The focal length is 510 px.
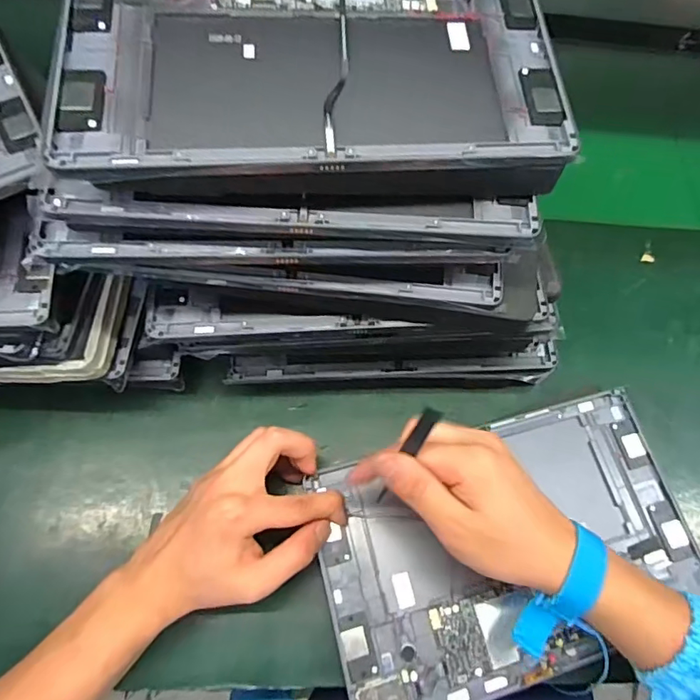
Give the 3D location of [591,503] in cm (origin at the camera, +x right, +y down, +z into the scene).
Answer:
(17.9, 11.3, 34.9)

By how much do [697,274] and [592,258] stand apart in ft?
0.329

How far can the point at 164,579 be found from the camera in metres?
0.319

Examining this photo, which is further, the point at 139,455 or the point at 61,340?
the point at 139,455

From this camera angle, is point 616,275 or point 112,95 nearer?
point 112,95

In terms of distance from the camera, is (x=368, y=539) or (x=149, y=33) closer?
(x=149, y=33)

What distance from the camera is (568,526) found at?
27.0cm

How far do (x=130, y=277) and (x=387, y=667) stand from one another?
0.317 meters

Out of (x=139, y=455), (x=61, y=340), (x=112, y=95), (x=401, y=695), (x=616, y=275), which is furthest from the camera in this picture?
(x=616, y=275)

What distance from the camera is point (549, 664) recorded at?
0.299 metres

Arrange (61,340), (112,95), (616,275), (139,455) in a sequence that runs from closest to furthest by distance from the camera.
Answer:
(112,95) → (61,340) → (139,455) → (616,275)

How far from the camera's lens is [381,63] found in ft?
0.920

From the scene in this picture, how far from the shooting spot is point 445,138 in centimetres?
26.5

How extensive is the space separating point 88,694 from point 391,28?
411mm

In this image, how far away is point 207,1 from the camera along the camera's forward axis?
0.293 m

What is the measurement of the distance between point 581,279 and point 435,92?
0.266 metres

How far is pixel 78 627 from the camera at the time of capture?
1.040 feet

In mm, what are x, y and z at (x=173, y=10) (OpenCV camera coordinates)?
(-90, -179, 291)

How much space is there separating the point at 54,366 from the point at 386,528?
24.0 centimetres

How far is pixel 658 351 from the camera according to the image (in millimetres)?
420

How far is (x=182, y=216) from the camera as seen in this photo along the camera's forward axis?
274 millimetres

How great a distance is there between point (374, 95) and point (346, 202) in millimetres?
56

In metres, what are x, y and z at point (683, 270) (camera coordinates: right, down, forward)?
(0.322, -0.076, 0.452)
